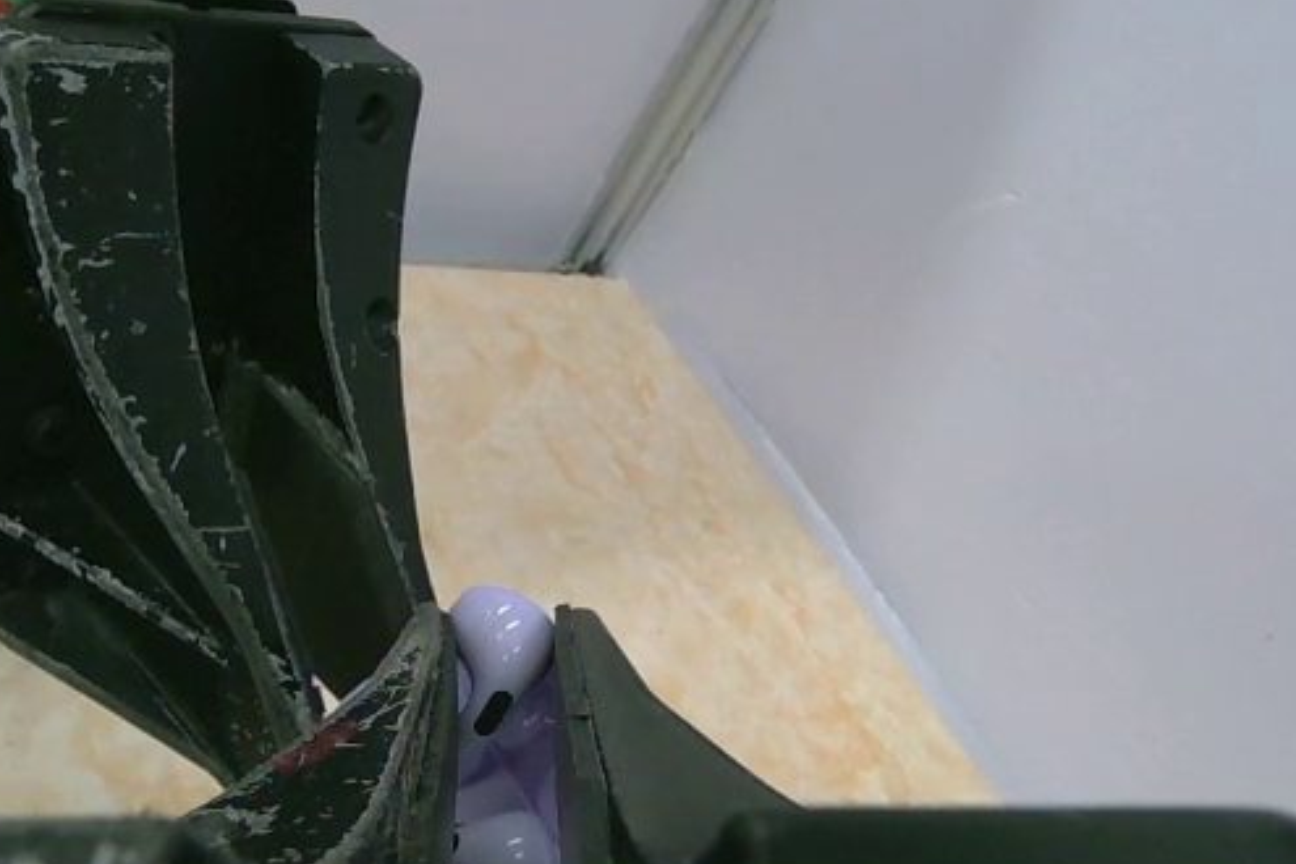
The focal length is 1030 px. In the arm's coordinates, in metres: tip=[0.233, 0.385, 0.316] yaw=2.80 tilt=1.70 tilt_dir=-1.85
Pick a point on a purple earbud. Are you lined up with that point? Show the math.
Purple earbud: at (506, 860)
Going straight down, the gripper lands at: (518, 629)
Gap right in the image ≈ 0.007 m
Gap up in the image ≈ -0.027 m
Image right, in the arm's axes = (cos(yaw), sin(yaw)) = (cos(2.80), sin(2.80)) = (-0.942, 0.335)
Image up, in the arm's axes = (-sin(yaw), cos(yaw)) = (-0.335, -0.942)
Move = gap right · image right + gap up · image up = 0.007 · (-0.942, 0.335) + (-0.027) · (-0.335, -0.942) = (0.002, 0.028) m
Target = tip + move = (0.233, 0.385) + (0.002, 0.028) = (0.235, 0.413) m
Distance to move = √(0.002² + 0.028²) = 0.028 m
Lined up (within 0.02 m)? 0.028 ≥ 0.02, so no
